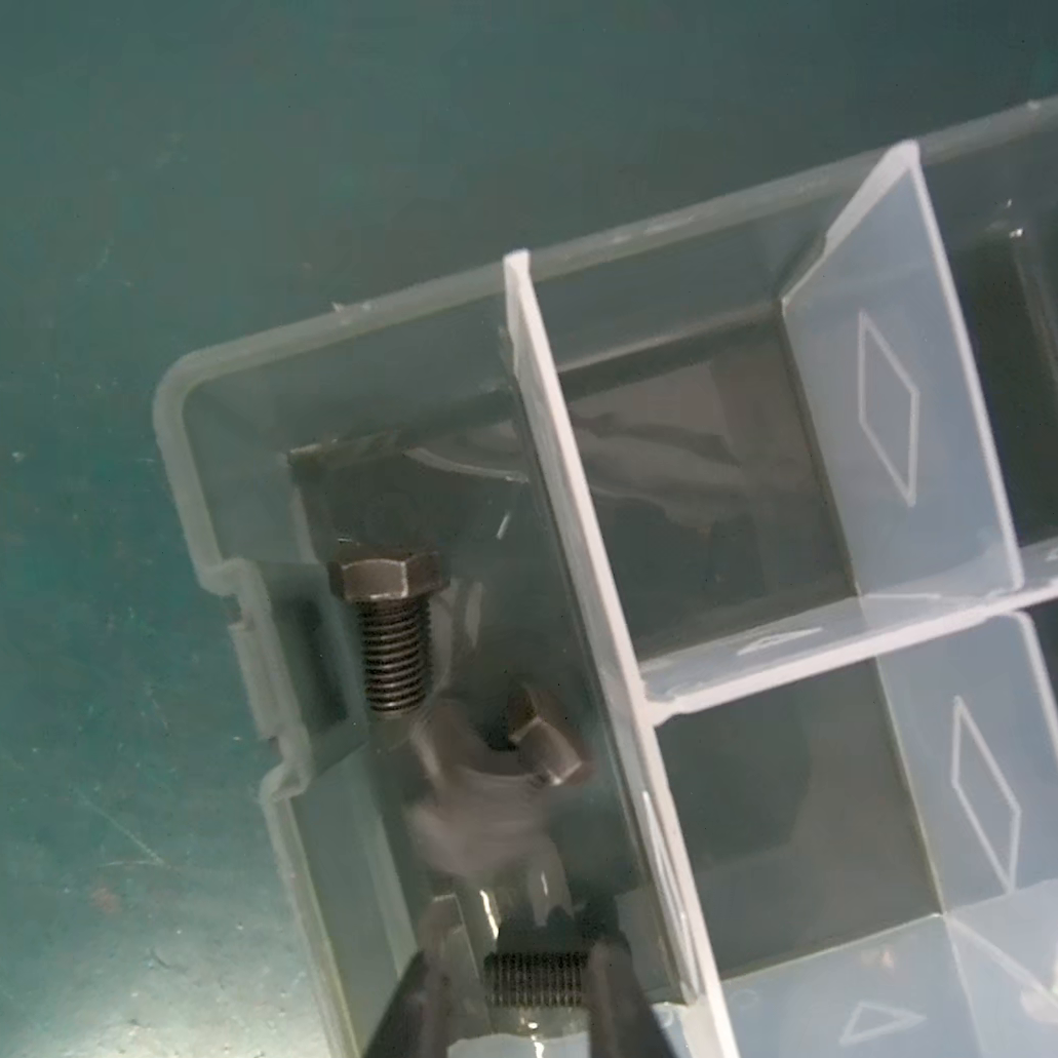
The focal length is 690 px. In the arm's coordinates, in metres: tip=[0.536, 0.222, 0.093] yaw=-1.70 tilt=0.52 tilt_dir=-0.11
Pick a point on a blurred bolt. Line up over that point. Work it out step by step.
Blurred bolt: at (490, 788)
Where the gripper would land: (502, 837)
Gap right in the picture: about -0.003 m
Gap up in the picture: about 0.011 m
Picture right, in the arm's axes = (cos(yaw), sin(yaw)) = (cos(-1.70), sin(-1.70)) = (-0.129, -0.992)
Picture up, in the arm's axes = (-sin(yaw), cos(yaw)) = (0.992, -0.129)
Move = gap right * picture right + gap up * picture up = -0.003 * (-0.129, -0.992) + 0.011 * (0.992, -0.129) = (0.011, 0.002) m
Target = tip + move = (0.536, 0.222) + (0.011, 0.002) = (0.547, 0.224) m
Length of the move = sqrt(0.011^2 + 0.002^2) = 0.011 m
Already lined up (within 0.02 m)? 0.011 < 0.02, so yes
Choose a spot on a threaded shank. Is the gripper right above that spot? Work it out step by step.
Threaded shank: at (533, 981)
Where the gripper would land: (502, 837)
Gap right in the picture: about 0.006 m
Gap up in the picture: about -0.026 m
Picture right, in the arm's axes = (cos(yaw), sin(yaw)) = (cos(-1.70), sin(-1.70)) = (-0.129, -0.992)
Picture up, in the arm's axes = (-sin(yaw), cos(yaw)) = (0.992, -0.129)
Move = gap right * picture right + gap up * picture up = 0.006 * (-0.129, -0.992) + (-0.026) * (0.992, -0.129) = (-0.027, -0.003) m
Target = tip + move = (0.536, 0.222) + (-0.027, -0.003) = (0.509, 0.219) m
Length of the move = sqrt((-0.027)^2 + (-0.003)^2) = 0.027 m
Lined up (within 0.02 m)? 0.027 >= 0.02, so no
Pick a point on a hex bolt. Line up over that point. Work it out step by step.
Hex bolt: at (392, 629)
Where the gripper would land: (502, 837)
Gap right in the picture: about -0.024 m
Gap up in the picture: about 0.046 m
Picture right, in the arm's axes = (cos(yaw), sin(yaw)) = (cos(-1.70), sin(-1.70)) = (-0.129, -0.992)
Picture up, in the arm's axes = (-sin(yaw), cos(yaw)) = (0.992, -0.129)
Move = gap right * picture right + gap up * picture up = -0.024 * (-0.129, -0.992) + 0.046 * (0.992, -0.129) = (0.049, 0.018) m
Target = tip + move = (0.536, 0.222) + (0.049, 0.018) = (0.585, 0.240) m
Length of the move = sqrt(0.049^2 + 0.018^2) = 0.052 m
Already lined up (within 0.02 m)? 0.052 >= 0.02, so no
